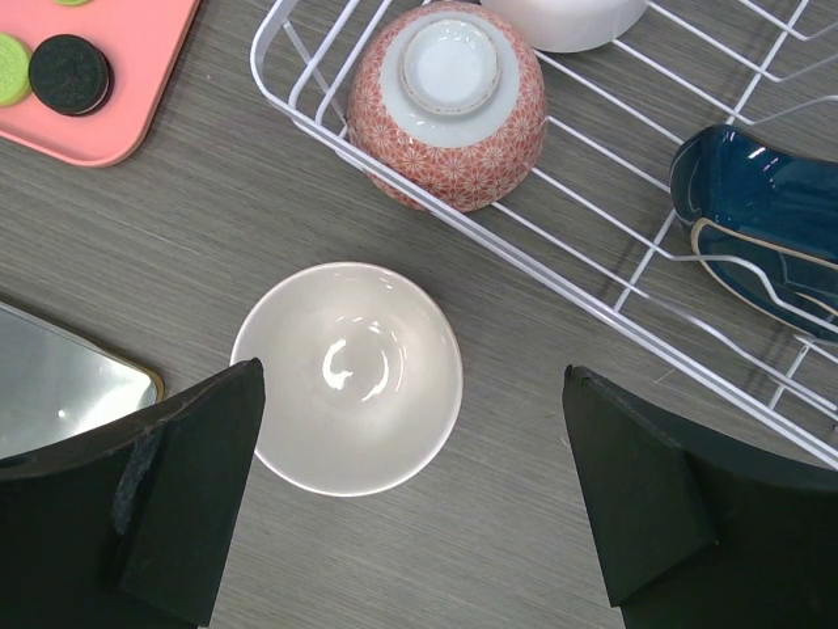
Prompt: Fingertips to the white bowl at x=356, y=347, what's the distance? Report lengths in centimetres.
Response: Right now, the white bowl at x=356, y=347 is 16.4 centimetres from the gripper tips.

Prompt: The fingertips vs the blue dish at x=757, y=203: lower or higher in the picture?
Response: The fingertips are lower in the picture.

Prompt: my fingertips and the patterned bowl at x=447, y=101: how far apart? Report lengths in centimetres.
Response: The separation between the fingertips and the patterned bowl at x=447, y=101 measures 15.4 centimetres.

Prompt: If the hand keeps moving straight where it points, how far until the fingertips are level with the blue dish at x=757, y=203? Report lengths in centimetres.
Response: Counting only the direction the gripper points, the blue dish is ahead of the jaw tips by 8.4 centimetres.

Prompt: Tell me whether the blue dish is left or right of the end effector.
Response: With the gripper as reference, the blue dish sits to the right.

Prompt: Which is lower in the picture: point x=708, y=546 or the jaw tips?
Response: Point x=708, y=546 is lower in the picture.

